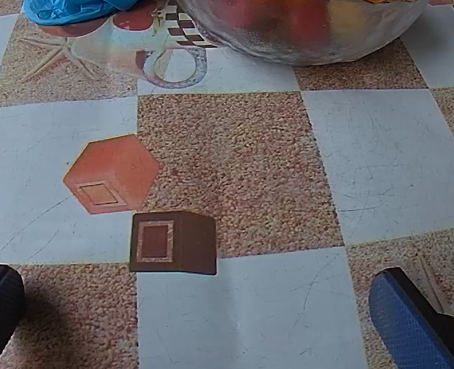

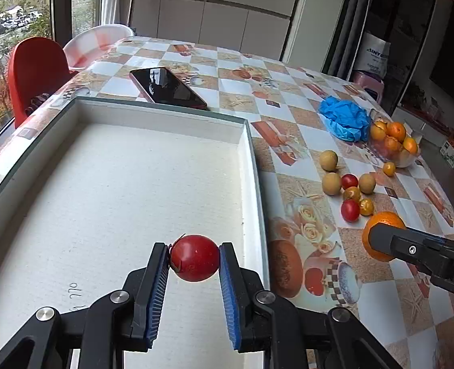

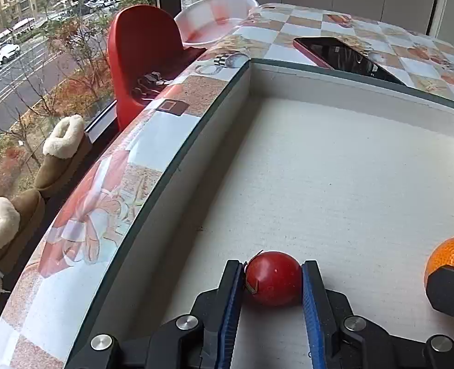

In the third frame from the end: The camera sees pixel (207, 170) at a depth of one hundred thirty-seven millimetres.
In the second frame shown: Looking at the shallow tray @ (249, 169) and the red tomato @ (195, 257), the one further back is the shallow tray.
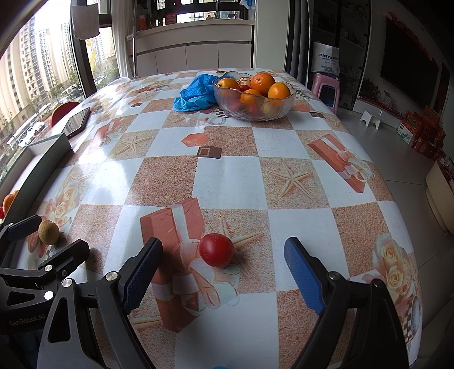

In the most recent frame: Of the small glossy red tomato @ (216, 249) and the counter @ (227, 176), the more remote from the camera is the counter.
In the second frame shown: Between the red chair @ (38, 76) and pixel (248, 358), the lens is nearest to pixel (248, 358).
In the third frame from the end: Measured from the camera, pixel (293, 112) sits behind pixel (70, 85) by ninety-one millimetres.
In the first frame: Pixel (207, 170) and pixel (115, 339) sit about sixty-two millimetres from each other.
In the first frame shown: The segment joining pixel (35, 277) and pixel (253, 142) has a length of eighty-five millimetres.
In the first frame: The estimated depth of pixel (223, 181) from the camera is one hundred thirty-five millimetres.
